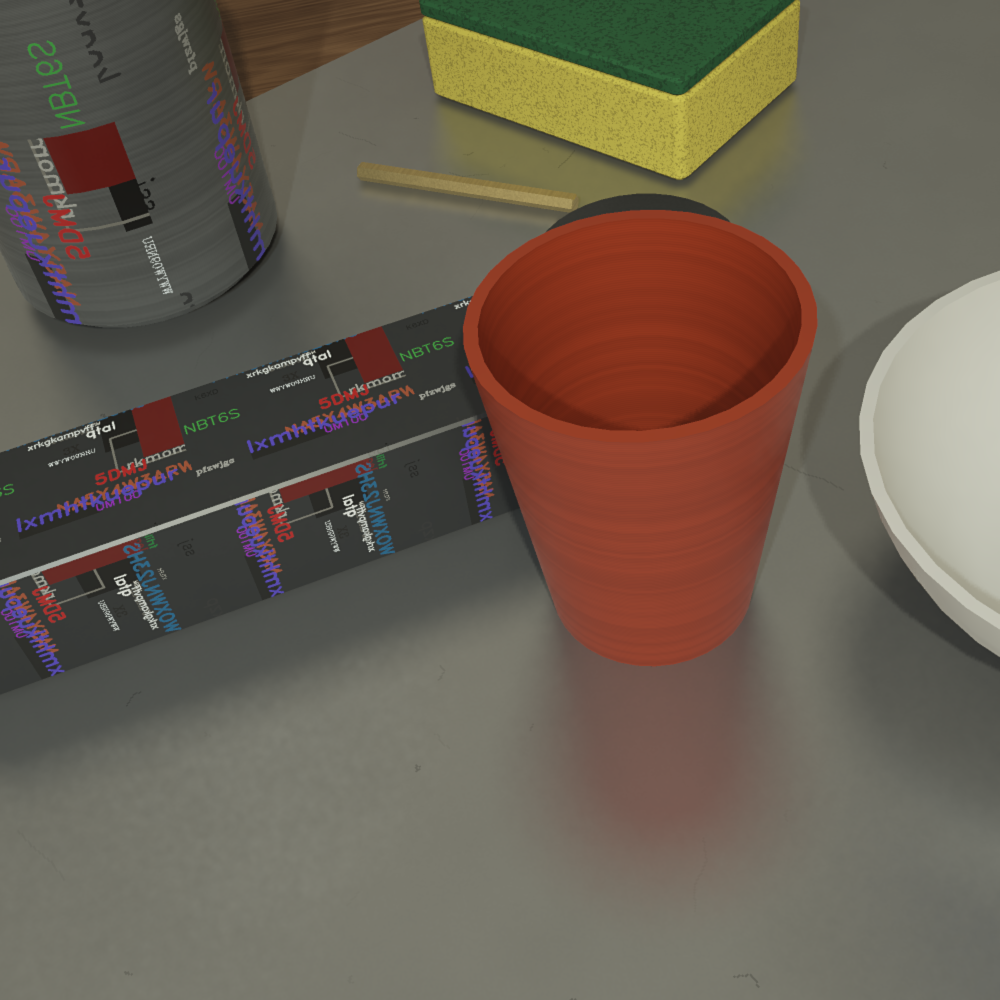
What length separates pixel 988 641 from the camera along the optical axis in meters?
0.27

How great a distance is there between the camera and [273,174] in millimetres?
471

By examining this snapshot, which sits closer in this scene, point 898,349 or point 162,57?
point 898,349

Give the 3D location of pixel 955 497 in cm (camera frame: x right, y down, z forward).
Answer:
(11.1, -0.1, 32.3)

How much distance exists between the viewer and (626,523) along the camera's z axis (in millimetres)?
264

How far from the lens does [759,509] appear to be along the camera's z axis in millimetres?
277

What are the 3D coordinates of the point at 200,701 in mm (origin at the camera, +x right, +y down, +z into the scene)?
(-73, 49, 321)

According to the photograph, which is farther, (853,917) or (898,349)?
(898,349)

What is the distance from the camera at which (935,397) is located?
12.76 inches

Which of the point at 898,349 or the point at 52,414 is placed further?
the point at 52,414

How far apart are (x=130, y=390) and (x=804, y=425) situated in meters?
0.20

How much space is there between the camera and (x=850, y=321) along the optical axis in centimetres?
38.4

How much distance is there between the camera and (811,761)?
29.1cm

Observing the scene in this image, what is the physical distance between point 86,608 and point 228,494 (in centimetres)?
4.5

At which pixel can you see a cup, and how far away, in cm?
(642, 361), 31.1 cm

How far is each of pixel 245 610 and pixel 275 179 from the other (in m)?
0.19

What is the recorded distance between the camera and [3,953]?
28.3 cm

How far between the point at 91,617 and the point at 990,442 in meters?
0.23
